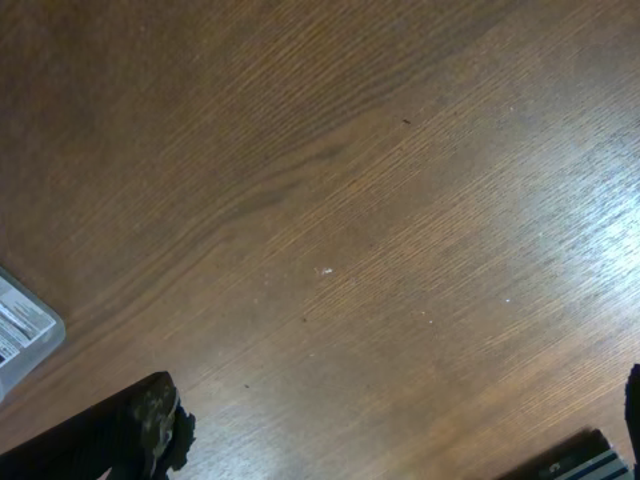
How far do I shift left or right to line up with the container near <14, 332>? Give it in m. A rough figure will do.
0.24 m to the left
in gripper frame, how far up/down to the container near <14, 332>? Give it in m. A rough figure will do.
0.10 m down
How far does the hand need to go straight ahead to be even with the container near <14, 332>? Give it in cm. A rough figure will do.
roughly 15 cm
